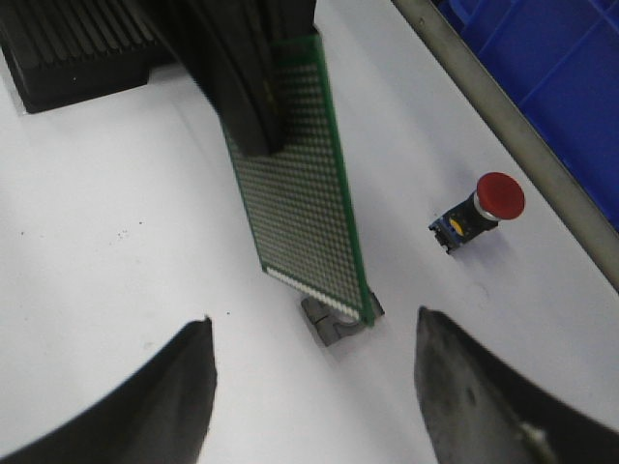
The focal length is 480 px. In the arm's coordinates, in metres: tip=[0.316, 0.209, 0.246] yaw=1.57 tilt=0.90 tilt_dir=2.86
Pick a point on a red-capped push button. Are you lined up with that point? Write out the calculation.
Red-capped push button: at (499, 192)
Where the gripper would land if lowered vertically: (202, 432)
Offset right in the picture ≈ 0.189 m
Offset up in the picture ≈ 0.156 m
Picture right, in the arm's axes = (cos(yaw), sin(yaw)) = (cos(1.57), sin(1.57)) = (0.001, 1.000)
Picture up, in the arm's axes = (-sin(yaw), cos(yaw)) = (-1.000, 0.001)
Move = offset right × picture right + offset up × picture up = 0.189 × (0.001, 1.000) + 0.156 × (-1.000, 0.001) = (-0.156, 0.189) m
New position = tip + move = (0.316, 0.209) + (-0.156, 0.189) = (0.160, 0.398) m
Length of the move = √((-0.156)² + 0.189²) = 0.245 m
Lined up (within 0.02 m)? 0.245 ≥ 0.02, so no
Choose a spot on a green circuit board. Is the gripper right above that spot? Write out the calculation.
Green circuit board: at (295, 193)
Where the gripper would land if lowered vertically: (202, 432)
Offset right in the picture ≈ -0.004 m
Offset up in the picture ≈ 0.048 m
Picture right, in the arm's axes = (cos(yaw), sin(yaw)) = (cos(1.57), sin(1.57)) = (0.001, 1.000)
Picture up, in the arm's axes = (-sin(yaw), cos(yaw)) = (-1.000, 0.001)
Move = offset right × picture right + offset up × picture up = -0.004 × (0.001, 1.000) + 0.048 × (-1.000, 0.001) = (-0.048, -0.004) m
New position = tip + move = (0.316, 0.209) + (-0.048, -0.004) = (0.268, 0.205) m
Length of the move = √((-0.048)² + (-0.004)²) = 0.048 m
Lined up (within 0.02 m)? 0.048 ≥ 0.02, so no
